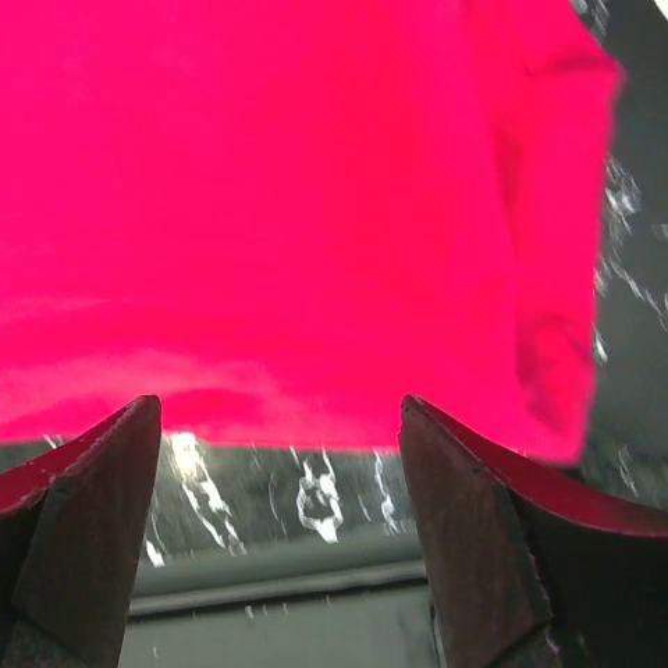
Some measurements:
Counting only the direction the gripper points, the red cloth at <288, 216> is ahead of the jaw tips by 0.130m.
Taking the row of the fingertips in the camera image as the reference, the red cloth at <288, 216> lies above it.
